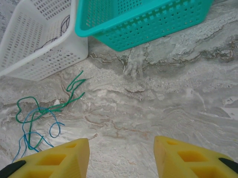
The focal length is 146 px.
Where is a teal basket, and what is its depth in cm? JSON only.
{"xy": [148, 22], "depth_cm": 24.3}
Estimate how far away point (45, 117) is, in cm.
36.0
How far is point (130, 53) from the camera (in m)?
0.326
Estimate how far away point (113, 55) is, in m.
0.347
